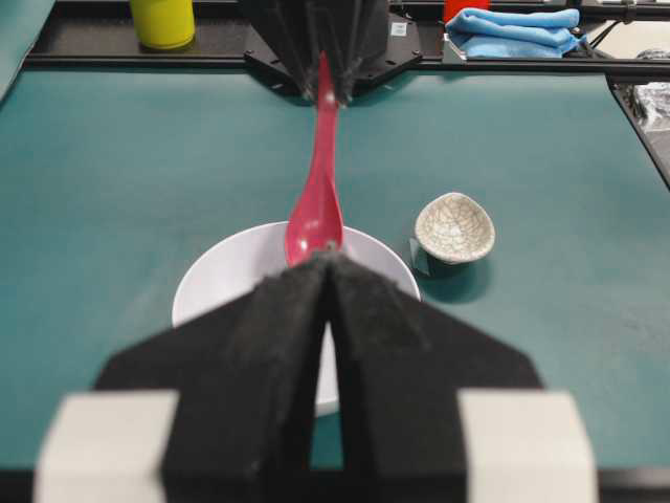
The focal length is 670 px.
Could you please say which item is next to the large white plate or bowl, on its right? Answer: The small crackle-patterned cup
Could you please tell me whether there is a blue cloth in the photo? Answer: Yes, there is.
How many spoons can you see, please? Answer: There is one spoon.
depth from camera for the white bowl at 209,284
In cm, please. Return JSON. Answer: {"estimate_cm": 46.7}
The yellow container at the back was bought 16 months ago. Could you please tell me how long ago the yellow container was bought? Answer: 16 months ago
